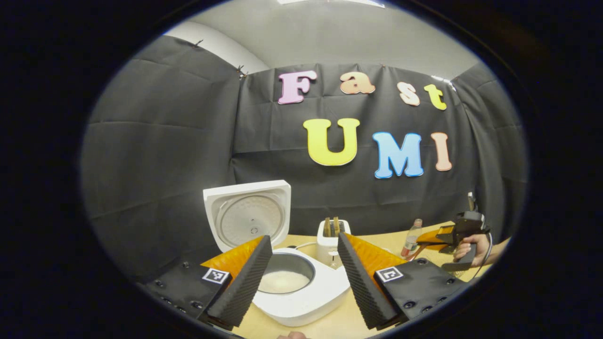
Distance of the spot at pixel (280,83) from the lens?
96.9 cm
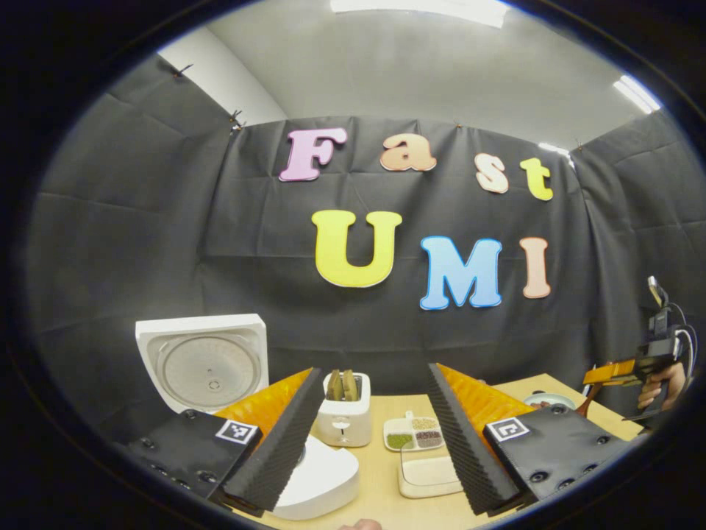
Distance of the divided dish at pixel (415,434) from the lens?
49.8 cm
